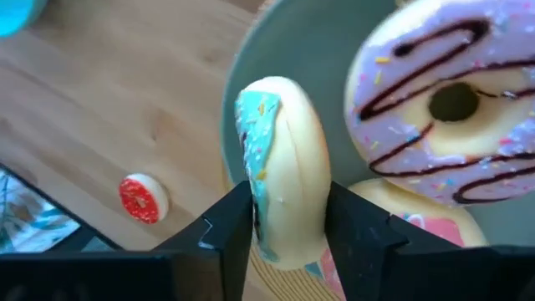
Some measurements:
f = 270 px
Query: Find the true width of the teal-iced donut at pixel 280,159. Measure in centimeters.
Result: 3 cm
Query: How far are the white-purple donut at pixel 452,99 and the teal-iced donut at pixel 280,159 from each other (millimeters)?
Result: 75 mm
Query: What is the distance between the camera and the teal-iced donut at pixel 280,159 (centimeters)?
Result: 9 cm
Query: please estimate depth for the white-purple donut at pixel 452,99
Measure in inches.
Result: 4 in
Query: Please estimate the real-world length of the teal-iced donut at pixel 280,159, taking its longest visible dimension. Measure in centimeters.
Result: 7 cm
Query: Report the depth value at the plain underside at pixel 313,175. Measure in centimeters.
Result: 9 cm
